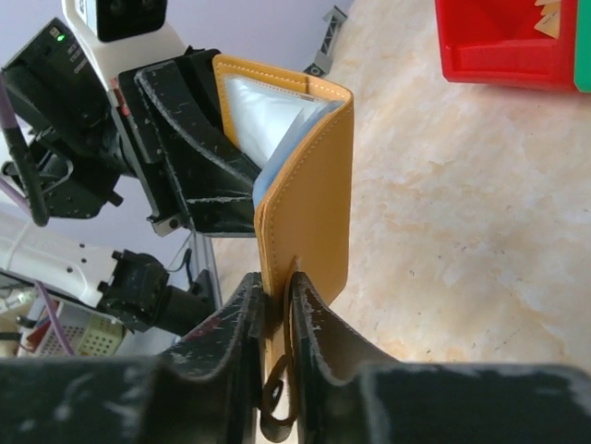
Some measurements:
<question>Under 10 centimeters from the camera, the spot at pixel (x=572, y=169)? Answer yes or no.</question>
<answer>no</answer>
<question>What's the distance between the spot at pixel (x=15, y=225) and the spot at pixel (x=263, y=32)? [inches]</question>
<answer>The distance is about 19.9 inches.</answer>
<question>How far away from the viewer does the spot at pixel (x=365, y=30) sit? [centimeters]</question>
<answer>59.4 centimeters, roughly.</answer>
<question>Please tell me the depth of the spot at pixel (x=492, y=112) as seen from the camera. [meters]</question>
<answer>Maybe 0.311 meters.</answer>
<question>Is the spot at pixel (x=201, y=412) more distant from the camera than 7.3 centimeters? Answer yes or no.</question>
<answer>no</answer>
